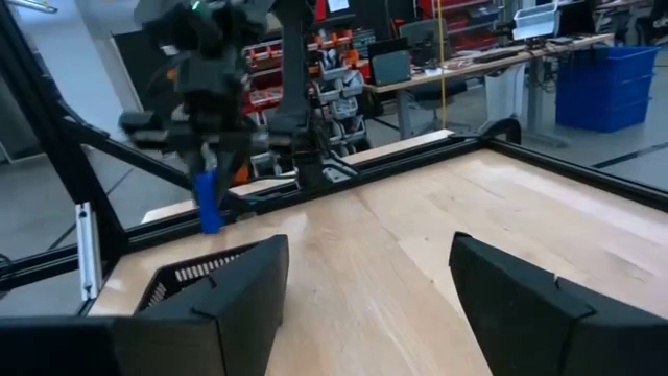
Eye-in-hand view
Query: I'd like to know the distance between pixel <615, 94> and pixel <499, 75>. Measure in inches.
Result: approx. 36.4 inches
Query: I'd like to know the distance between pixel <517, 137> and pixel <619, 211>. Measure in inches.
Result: approx. 12.2 inches
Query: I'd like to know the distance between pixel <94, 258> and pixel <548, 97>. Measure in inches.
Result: approx. 149.1 inches
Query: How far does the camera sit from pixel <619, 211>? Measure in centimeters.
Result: approx. 42.2 centimeters
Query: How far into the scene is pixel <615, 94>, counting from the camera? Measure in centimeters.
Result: approx. 250.6 centimeters
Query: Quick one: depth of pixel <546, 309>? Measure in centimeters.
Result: approx. 6.3 centimeters
